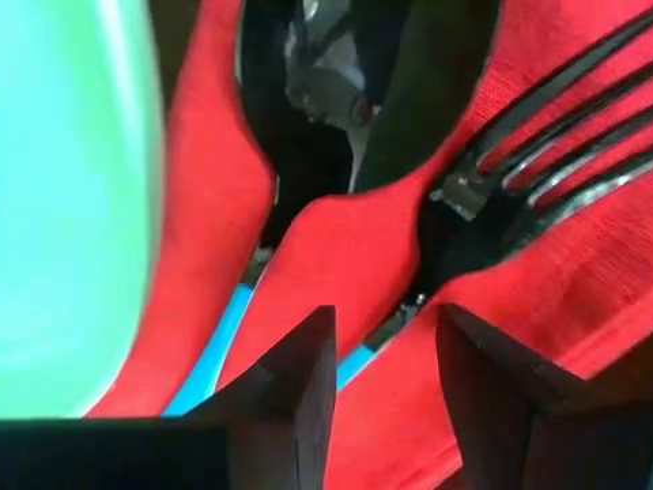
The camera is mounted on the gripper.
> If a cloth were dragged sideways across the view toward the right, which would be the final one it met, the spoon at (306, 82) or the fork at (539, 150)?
the fork
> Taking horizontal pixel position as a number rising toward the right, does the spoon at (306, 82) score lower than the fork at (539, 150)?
yes
